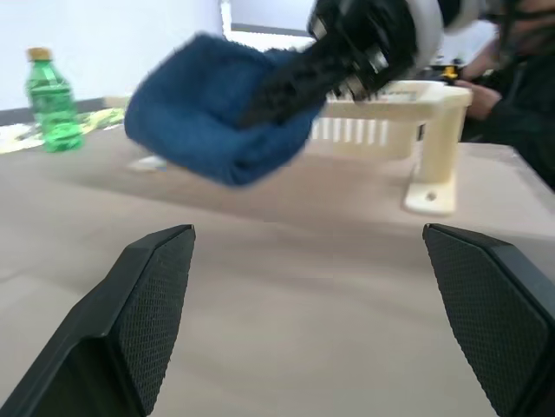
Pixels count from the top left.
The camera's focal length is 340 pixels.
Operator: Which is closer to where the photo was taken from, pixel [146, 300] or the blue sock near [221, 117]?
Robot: pixel [146, 300]
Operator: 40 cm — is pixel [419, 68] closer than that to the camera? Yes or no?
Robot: yes
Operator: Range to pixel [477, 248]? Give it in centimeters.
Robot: around 7.5 cm
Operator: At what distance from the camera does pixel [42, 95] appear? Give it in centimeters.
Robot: around 50.5 cm
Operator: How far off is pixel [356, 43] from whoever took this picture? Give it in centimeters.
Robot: around 18.3 cm
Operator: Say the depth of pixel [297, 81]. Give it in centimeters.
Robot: around 18.3 cm
